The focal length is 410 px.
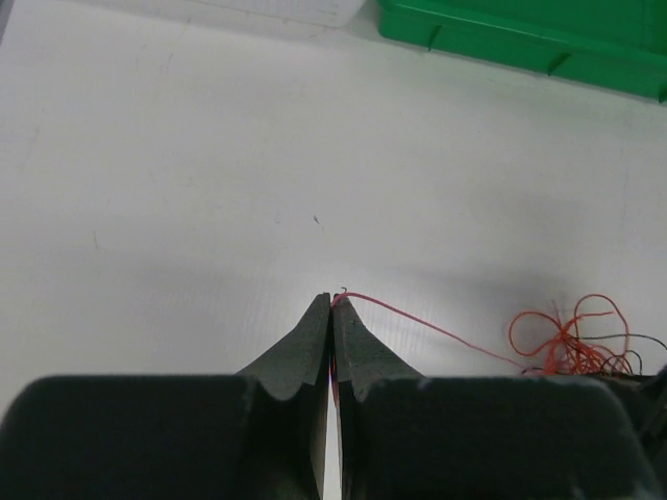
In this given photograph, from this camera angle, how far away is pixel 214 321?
13.35 inches

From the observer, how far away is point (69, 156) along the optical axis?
34.3 cm

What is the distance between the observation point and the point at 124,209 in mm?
342

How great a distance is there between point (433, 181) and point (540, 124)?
13.1cm

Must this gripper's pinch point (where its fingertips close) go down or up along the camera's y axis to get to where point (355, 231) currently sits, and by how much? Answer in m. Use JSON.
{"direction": "up", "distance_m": 0.039}

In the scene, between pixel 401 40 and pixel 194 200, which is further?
pixel 401 40

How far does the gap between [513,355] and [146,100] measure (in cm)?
39.8

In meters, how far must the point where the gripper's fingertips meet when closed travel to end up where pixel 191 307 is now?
0.22

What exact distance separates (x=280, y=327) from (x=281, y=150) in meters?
0.16

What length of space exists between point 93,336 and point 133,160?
0.493ft

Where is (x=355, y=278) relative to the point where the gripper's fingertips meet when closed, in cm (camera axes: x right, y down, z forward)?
(1.9, 0.2, 20.9)

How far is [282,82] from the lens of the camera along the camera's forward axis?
0.38 m

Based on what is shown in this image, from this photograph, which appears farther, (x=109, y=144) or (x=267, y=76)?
(x=267, y=76)

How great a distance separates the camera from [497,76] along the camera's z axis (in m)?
0.41

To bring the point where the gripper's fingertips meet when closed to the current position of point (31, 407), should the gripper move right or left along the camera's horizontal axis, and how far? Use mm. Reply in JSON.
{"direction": "left", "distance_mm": 22}

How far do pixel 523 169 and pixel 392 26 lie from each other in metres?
0.18

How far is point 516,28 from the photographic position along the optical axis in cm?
34.7

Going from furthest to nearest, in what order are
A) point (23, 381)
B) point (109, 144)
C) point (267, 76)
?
point (267, 76) > point (109, 144) > point (23, 381)

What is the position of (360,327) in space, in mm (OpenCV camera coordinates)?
(6, 19, 109)

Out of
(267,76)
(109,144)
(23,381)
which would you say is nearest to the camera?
(23,381)

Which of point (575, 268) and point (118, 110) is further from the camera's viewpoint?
point (575, 268)

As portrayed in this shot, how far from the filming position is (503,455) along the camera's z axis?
29 millimetres

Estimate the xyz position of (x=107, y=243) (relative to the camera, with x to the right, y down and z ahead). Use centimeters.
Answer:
(-18.9, -1.1, 33.7)

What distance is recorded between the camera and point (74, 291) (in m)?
0.33

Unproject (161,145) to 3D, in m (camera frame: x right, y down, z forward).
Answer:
(-0.152, -0.097, 0.354)

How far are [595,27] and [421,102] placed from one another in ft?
0.71

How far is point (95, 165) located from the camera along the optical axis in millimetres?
345
